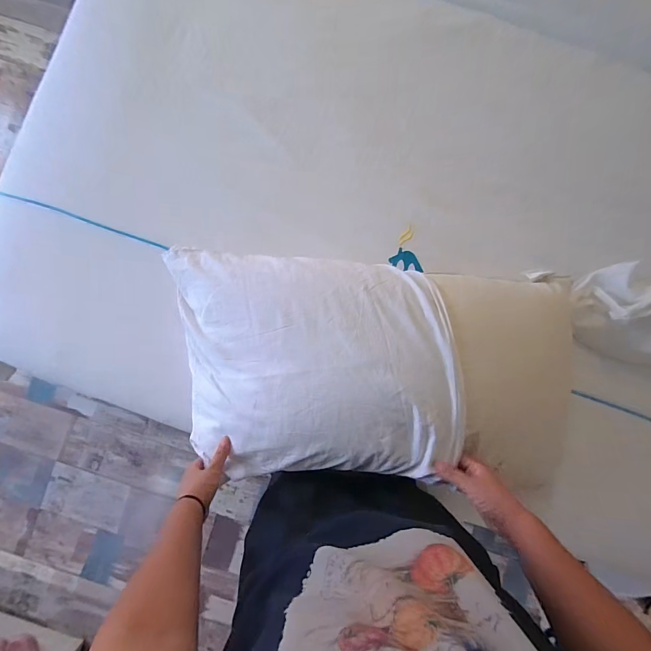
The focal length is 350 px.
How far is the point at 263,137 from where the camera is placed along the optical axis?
78.3cm

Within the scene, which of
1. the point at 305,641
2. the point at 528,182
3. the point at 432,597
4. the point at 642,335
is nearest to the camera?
the point at 305,641

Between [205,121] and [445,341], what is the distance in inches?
27.23

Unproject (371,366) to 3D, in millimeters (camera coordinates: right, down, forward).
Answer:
(70, 64, 538)

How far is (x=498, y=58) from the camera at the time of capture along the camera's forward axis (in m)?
0.77

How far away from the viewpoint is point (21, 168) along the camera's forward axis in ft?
2.40

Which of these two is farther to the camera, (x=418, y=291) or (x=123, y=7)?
(x=123, y=7)

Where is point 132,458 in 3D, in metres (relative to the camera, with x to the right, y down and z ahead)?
(-0.640, 0.440, 1.165)

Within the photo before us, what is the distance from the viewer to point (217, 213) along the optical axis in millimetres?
827

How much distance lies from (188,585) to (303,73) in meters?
0.90

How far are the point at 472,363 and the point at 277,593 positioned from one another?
401 millimetres

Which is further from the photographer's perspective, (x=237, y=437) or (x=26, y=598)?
(x=26, y=598)

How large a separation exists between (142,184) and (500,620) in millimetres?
923

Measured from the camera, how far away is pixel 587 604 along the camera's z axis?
1.144 feet

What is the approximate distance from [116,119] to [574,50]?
3.287 ft

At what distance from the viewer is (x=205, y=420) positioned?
2.036 feet

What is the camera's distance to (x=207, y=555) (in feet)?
3.64

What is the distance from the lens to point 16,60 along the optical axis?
1.27 m

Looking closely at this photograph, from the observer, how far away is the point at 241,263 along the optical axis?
0.63m

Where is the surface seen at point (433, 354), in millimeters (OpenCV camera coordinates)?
(165, 44, 539)

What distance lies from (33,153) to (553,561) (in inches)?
43.88

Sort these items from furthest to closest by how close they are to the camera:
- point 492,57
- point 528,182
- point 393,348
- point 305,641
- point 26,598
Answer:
point 26,598 > point 528,182 > point 492,57 > point 393,348 > point 305,641
